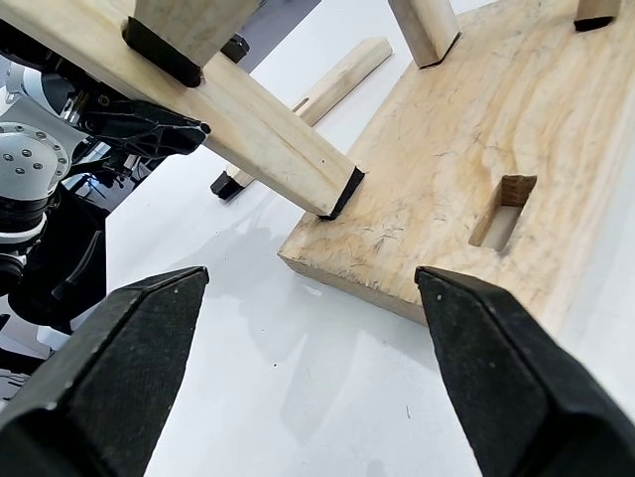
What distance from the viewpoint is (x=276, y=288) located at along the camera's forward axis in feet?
0.704

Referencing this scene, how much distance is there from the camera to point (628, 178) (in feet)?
0.401

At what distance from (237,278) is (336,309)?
0.108 m

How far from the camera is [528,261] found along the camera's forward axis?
11.1 cm

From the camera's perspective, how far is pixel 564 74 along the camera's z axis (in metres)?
0.144

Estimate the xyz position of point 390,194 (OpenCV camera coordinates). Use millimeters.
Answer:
(44, -36, 170)

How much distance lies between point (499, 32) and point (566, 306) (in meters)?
0.182

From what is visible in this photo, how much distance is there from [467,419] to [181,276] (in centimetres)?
8.2

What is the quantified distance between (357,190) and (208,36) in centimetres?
10.8

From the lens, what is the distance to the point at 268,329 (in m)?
0.197

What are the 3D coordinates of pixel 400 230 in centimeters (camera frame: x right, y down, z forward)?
(4.4, -1.4, 15.2)

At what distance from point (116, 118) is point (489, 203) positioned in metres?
0.172

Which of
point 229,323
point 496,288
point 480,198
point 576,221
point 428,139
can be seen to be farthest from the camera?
point 229,323

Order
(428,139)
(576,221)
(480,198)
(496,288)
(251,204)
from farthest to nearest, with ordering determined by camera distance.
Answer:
(251,204) → (428,139) → (480,198) → (576,221) → (496,288)

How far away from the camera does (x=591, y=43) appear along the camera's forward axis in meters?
0.143

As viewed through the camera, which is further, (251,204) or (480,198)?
(251,204)

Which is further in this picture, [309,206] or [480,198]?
[309,206]

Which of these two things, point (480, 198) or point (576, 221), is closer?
point (576, 221)

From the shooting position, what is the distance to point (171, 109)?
12.6cm

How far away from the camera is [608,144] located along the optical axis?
0.116 m

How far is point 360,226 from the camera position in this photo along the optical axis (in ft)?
0.559

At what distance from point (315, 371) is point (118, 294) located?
0.369 ft

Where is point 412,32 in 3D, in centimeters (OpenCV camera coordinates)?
(6.4, -14.7, 19.7)
